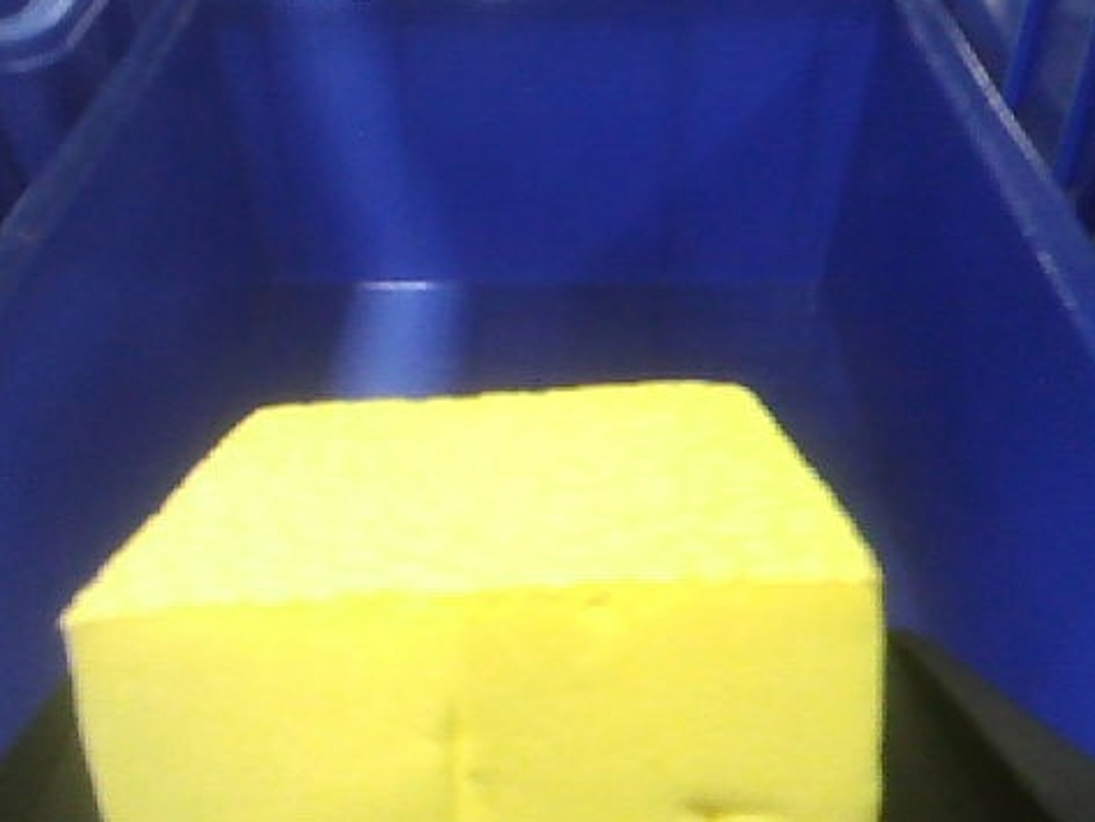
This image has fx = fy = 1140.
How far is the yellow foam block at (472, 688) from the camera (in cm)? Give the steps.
Real size ~ 5.3 cm
Edges: (72, 688), (883, 688)
Size in the image = 883 - 72 = 811 px
Distance from the camera = focal length * real size / size in the image = 1140 * 5.3 / 811 = 7.5 cm
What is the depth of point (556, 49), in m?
0.56
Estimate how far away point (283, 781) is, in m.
0.08
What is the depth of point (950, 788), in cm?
8.2
